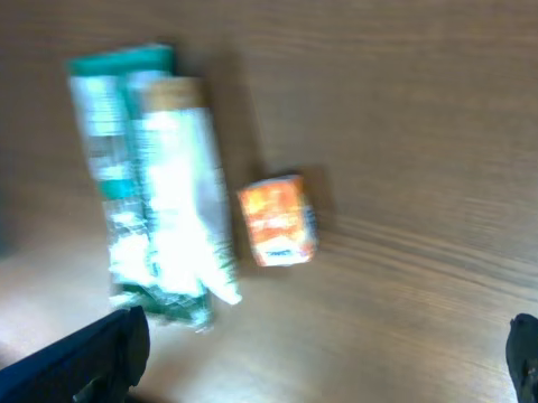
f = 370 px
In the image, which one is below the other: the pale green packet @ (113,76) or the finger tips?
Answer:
In the image, the finger tips are below the pale green packet @ (113,76).
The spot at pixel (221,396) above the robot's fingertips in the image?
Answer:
No.
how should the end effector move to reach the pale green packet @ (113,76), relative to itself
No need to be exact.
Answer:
I'd say 0.22 metres to the left, 0.03 metres up and 0.34 metres forward.
